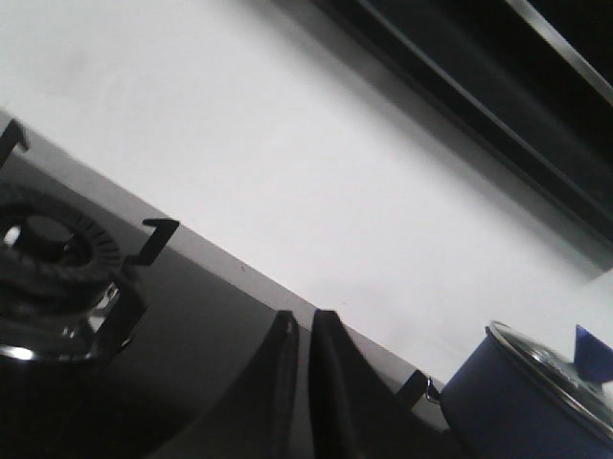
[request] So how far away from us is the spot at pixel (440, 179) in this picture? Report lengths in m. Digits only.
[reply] 0.62
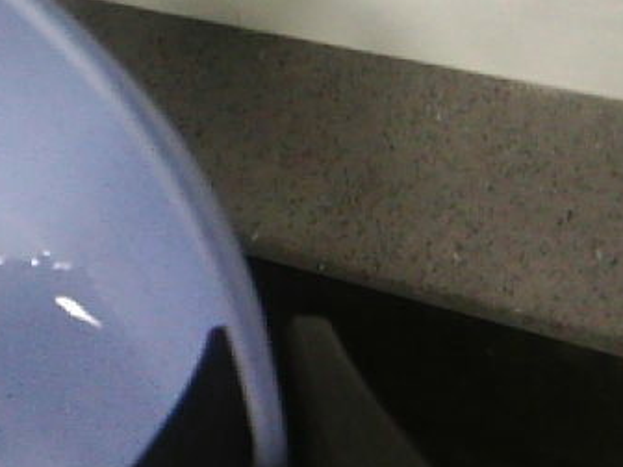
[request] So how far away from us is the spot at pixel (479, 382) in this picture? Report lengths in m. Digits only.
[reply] 0.33
